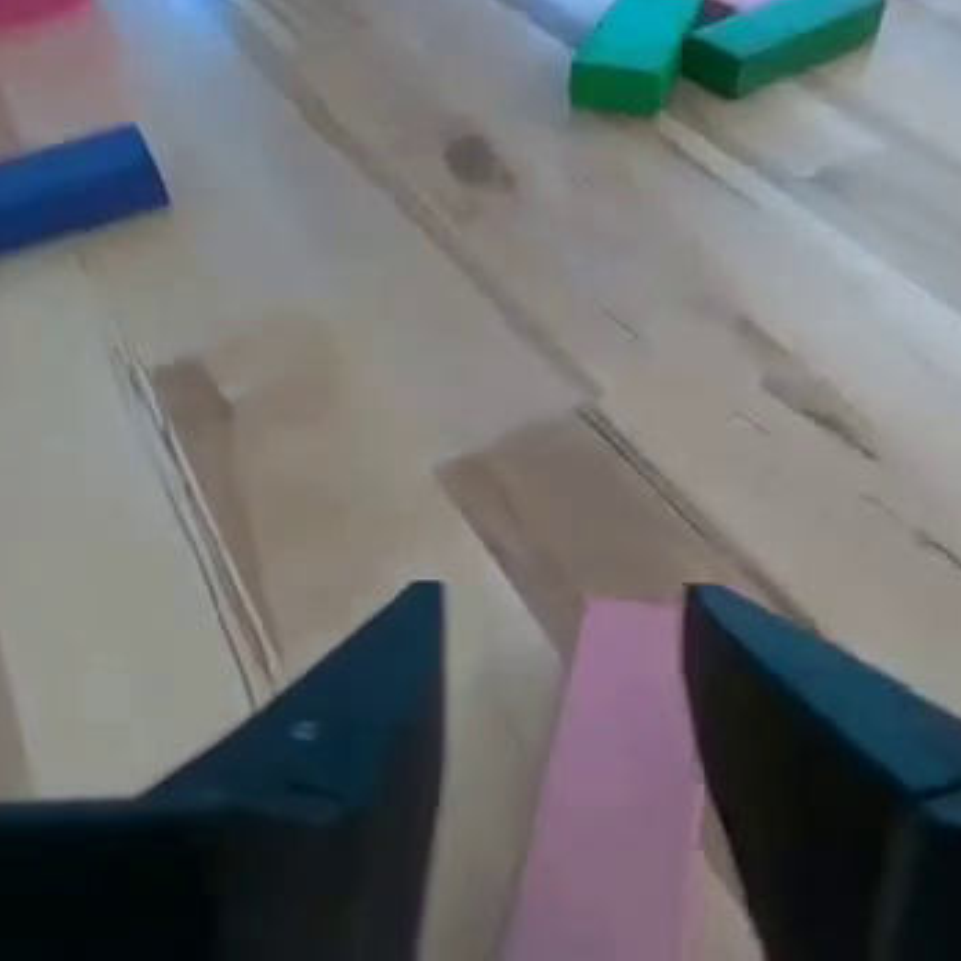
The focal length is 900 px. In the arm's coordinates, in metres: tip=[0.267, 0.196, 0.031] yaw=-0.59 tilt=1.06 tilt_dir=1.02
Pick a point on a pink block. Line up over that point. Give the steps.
Pink block: at (619, 769)
Going straight down, the gripper lands at: (584, 760)
Error right in the picture ≈ 0.006 m
Error up in the picture ≈ -0.001 m
Picture right, in the arm's axes = (cos(yaw), sin(yaw)) = (cos(-0.59), sin(-0.59)) = (0.831, -0.556)
Picture up, in the arm's axes = (-sin(yaw), cos(yaw)) = (0.556, 0.831)
Move = error right · picture right + error up · picture up = 0.006 · (0.831, -0.556) + (-0.001) · (0.556, 0.831) = (0.004, -0.004) m
Target = tip + move = (0.267, 0.196) + (0.004, -0.004) = (0.271, 0.192) m
Length of the move = √(0.004² + (-0.004)²) = 0.006 m
Already lined up (within 0.02 m)? 0.006 < 0.02, so yes
